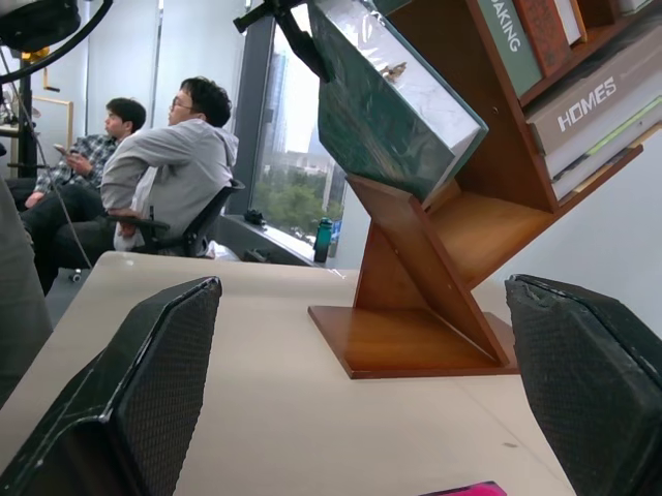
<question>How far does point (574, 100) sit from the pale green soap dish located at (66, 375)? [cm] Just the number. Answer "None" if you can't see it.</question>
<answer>None</answer>
<question>Give me the range from the camera to the book located at (388, 97). [cm] Just the number. Answer "None" if you can't see it.</question>
<answer>31.3</answer>
